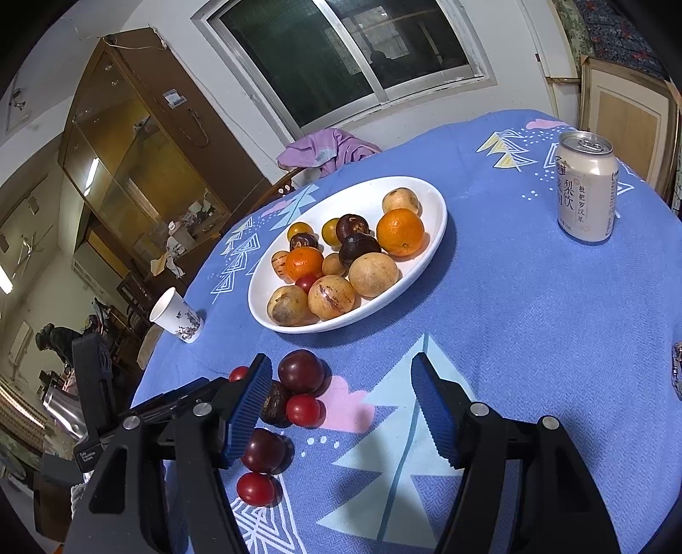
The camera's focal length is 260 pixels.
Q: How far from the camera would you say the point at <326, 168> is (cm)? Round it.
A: 104 cm
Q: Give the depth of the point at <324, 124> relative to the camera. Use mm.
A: 1271 mm
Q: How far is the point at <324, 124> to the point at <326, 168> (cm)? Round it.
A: 47 cm
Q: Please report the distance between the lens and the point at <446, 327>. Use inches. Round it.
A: 8 in
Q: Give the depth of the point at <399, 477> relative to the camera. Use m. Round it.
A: 0.14 m
